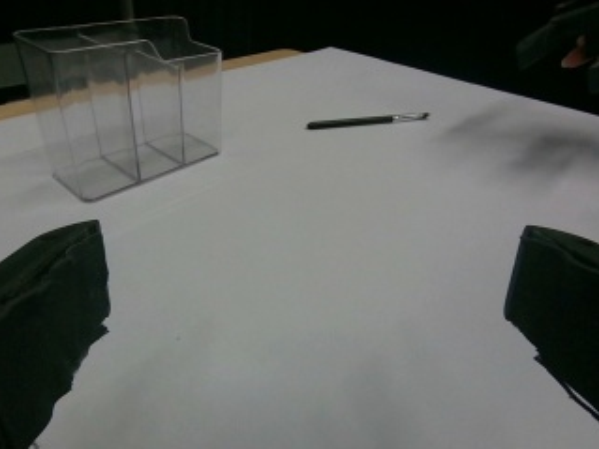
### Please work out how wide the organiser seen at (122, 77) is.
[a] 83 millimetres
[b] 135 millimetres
[b] 135 millimetres

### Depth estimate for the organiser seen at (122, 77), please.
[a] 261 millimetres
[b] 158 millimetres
[a] 261 millimetres

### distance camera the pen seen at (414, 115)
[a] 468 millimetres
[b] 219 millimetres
[a] 468 millimetres

